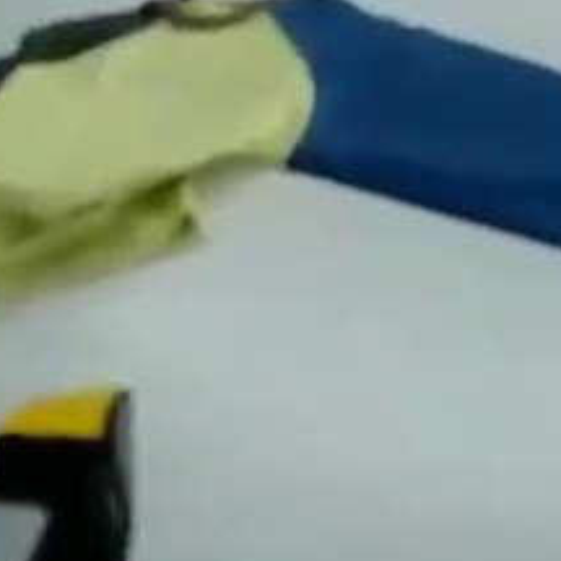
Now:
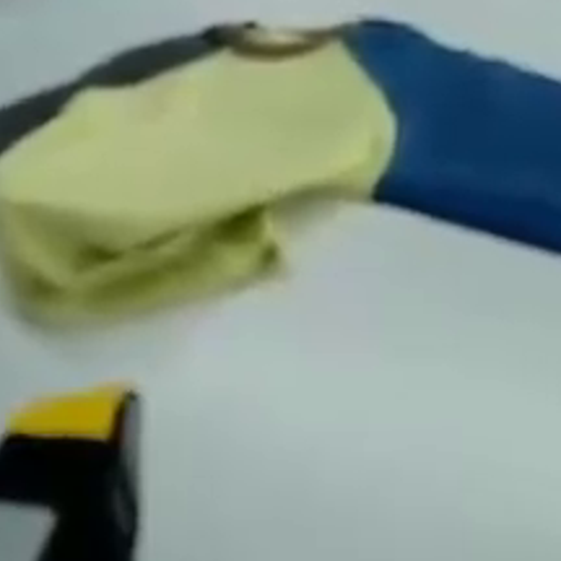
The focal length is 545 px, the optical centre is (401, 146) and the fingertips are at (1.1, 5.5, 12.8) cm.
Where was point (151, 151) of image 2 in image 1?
[80, 125]
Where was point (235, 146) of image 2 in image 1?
[161, 118]
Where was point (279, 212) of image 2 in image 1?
[198, 182]
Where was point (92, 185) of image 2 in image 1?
[23, 159]
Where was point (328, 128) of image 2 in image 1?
[250, 98]
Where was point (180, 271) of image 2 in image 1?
[103, 242]
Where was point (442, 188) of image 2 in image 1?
[359, 156]
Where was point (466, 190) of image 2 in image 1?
[383, 159]
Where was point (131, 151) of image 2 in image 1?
[61, 125]
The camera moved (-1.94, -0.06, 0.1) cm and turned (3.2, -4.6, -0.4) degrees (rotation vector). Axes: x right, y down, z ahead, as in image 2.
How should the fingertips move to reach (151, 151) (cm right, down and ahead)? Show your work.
In image 1: (80, 125)
Lens distortion: too large to triangulate
Estimated depth ≈ 29.6 cm
Right of the camera ≈ -14.7 cm
Down from the camera ≈ 0.3 cm
From the fingertips = (right, down, depth) − fingertips = (-14.7, 0.3, 29.6) − (1.1, 5.5, 12.8) = (-15.8, -5.2, 16.8) cm
Between the fingers? no
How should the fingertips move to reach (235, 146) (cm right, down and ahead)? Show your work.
In image 1: (161, 118)
Lens distortion: too large to triangulate
Estimated depth ≈ 32.4 cm
Right of the camera ≈ -10.3 cm
Down from the camera ≈ 0.0 cm
From the fingertips = (right, down, depth) − fingertips = (-10.3, 0.0, 32.4) − (1.1, 5.5, 12.8) = (-11.4, -5.5, 19.6) cm
Between the fingers? no
